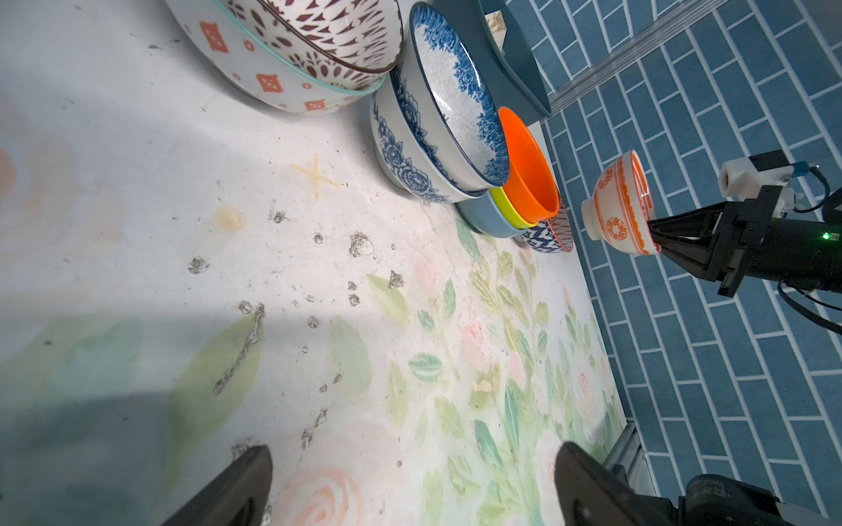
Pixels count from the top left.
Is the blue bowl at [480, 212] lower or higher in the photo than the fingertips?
higher
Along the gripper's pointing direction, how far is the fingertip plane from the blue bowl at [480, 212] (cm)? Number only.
22.5
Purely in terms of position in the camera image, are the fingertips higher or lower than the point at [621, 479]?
higher
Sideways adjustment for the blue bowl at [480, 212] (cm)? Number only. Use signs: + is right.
6.8
